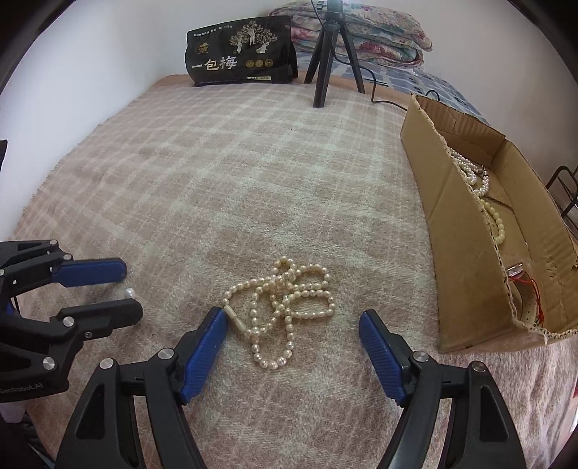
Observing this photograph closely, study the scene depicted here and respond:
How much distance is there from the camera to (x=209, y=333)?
3.59 inches

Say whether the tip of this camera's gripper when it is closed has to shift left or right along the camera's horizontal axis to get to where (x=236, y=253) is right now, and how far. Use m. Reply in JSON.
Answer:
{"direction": "left", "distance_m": 0.036}

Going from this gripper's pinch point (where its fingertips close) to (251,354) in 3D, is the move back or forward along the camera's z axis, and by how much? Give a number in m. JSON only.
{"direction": "back", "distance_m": 0.022}

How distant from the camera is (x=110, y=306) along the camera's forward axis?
3.50 inches

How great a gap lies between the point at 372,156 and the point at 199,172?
16.7cm

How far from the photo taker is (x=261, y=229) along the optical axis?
14.7 centimetres

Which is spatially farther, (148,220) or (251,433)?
(148,220)

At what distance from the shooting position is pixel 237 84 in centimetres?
34.0

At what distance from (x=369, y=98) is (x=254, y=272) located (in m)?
0.362

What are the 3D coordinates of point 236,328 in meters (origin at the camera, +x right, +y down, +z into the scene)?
(-0.030, 0.043, 0.114)

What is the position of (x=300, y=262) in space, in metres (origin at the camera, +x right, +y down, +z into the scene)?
(0.006, 0.007, 0.135)

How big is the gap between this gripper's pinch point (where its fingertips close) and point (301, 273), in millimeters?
24

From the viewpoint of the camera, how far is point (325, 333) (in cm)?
11.3

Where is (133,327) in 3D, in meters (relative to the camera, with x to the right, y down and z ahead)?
(-0.101, 0.049, 0.110)

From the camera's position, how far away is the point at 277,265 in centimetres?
13.3

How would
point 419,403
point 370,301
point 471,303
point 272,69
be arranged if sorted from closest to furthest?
point 419,403 → point 471,303 → point 370,301 → point 272,69

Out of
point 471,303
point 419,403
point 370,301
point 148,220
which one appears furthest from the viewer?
point 148,220

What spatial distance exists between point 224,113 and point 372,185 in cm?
22.4

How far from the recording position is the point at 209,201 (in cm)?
16.2

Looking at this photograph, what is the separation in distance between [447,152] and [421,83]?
0.811m

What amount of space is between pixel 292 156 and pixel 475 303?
18.4cm

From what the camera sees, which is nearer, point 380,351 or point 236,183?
point 380,351

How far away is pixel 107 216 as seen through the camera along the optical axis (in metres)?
0.158

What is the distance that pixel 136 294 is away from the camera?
0.121 m

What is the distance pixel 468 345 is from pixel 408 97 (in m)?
0.473

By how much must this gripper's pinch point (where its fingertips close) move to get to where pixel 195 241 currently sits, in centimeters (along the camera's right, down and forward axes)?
(-6.6, -4.3, 1.4)

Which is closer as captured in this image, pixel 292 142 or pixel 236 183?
pixel 236 183
